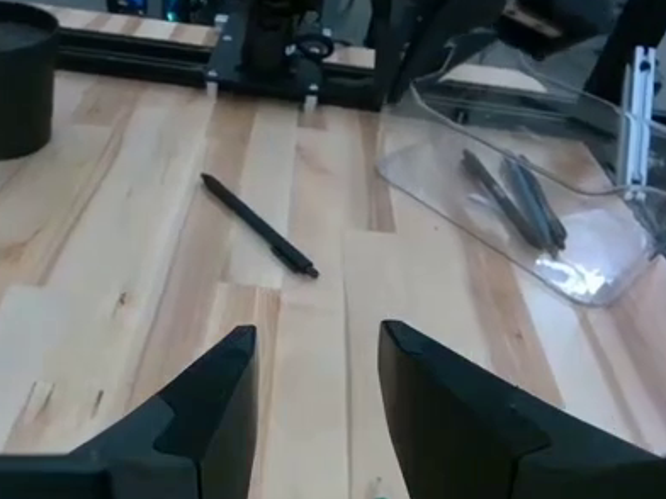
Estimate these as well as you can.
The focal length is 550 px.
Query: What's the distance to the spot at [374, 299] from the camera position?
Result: 39.1 centimeters
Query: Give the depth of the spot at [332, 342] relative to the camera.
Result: 35.4 centimeters
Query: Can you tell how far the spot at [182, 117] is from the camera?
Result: 54.1 centimeters
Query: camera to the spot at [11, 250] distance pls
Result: 35.9 centimeters
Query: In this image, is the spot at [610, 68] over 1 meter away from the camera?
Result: no
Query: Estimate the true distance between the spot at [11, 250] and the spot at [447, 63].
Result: 43.2 centimeters
